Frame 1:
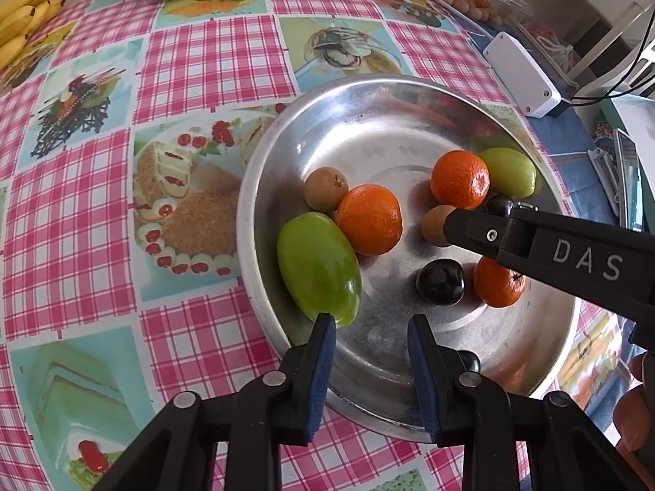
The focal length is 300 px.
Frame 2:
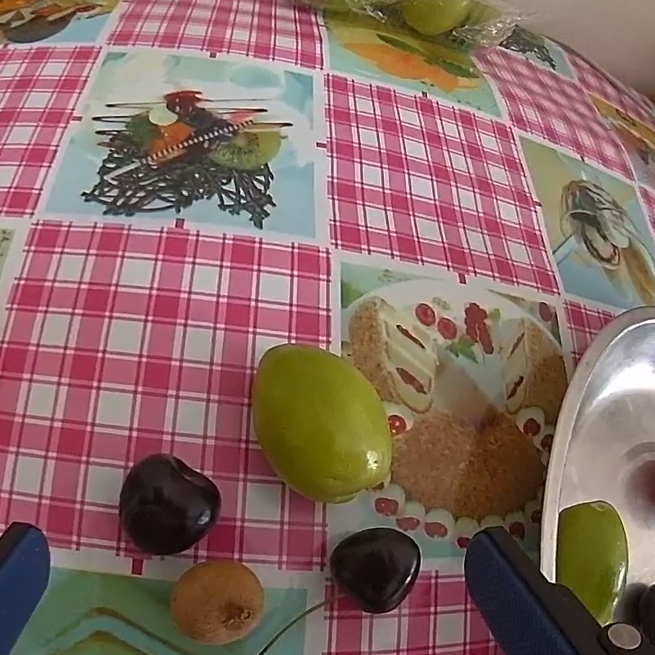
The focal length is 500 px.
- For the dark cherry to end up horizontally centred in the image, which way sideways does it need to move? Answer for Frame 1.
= left
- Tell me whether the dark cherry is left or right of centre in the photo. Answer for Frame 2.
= left
